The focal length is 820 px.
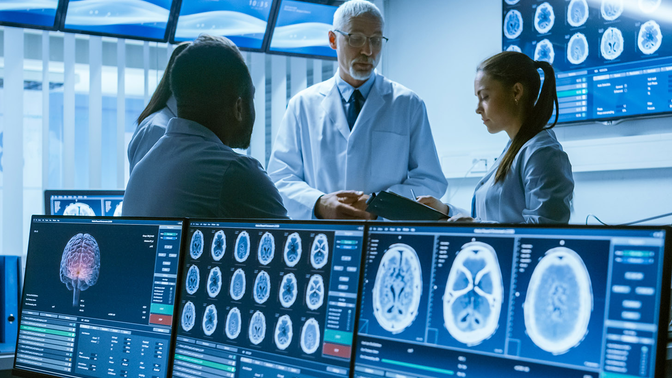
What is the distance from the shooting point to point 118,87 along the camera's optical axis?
406 cm

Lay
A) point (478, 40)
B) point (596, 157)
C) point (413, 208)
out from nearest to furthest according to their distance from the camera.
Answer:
point (413, 208), point (596, 157), point (478, 40)

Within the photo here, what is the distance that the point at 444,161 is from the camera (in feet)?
14.0

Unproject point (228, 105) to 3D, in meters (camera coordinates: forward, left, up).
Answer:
(1.68, 0.21, 0.17)

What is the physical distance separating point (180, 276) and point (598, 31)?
2.63 metres

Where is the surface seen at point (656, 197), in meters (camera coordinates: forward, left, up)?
(3.25, -1.32, -0.03)

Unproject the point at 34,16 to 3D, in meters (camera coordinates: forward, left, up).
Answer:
(3.56, 1.25, 0.72)

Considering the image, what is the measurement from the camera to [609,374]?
2.57ft

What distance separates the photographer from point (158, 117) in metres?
2.04

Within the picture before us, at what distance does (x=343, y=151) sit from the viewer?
280 centimetres

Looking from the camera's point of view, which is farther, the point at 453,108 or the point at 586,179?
the point at 453,108

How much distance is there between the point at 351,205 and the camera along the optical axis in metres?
2.30

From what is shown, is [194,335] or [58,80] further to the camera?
[58,80]

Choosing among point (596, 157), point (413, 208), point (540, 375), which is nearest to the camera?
point (540, 375)

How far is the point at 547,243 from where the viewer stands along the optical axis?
86 centimetres

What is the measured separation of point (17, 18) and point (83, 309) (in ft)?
7.70

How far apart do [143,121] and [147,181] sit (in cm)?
52

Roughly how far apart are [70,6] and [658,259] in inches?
130

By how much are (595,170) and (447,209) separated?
134cm

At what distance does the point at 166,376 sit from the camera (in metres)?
1.38

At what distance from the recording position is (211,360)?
4.27 feet

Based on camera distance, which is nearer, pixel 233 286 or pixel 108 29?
pixel 233 286

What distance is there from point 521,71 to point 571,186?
1.24 feet
